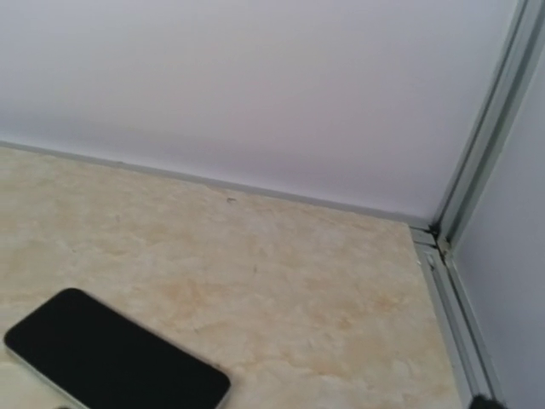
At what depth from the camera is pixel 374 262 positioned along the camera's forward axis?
16.05 inches

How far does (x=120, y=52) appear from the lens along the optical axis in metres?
0.44

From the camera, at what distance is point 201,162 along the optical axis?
0.51 m

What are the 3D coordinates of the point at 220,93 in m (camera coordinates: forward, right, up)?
(0.459, -0.052, 0.120)

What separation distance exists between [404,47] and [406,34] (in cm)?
1.3

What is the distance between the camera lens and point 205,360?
284 millimetres

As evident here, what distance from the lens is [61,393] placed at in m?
0.24

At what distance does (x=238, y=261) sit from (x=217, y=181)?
0.531 feet

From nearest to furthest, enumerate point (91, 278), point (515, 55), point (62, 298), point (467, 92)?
point (62, 298), point (91, 278), point (515, 55), point (467, 92)

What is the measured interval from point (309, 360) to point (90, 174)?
0.994ft

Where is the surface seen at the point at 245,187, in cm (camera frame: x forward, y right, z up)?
(51.3, -2.7, 2.0)

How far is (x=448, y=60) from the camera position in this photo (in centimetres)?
42.1

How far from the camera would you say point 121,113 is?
18.82 inches

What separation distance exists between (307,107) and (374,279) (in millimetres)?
196

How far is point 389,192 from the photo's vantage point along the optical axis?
512mm

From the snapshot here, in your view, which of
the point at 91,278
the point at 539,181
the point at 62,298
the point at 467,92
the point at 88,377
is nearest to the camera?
the point at 88,377

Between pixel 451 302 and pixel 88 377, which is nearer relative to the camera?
pixel 88 377

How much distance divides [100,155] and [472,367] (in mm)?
460

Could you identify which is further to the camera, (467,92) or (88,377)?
(467,92)

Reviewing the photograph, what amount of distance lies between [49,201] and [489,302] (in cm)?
44.1

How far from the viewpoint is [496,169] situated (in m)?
0.44

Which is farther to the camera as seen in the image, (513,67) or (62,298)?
(513,67)

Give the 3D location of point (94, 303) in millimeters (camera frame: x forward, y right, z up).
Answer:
(296, -125, -71)
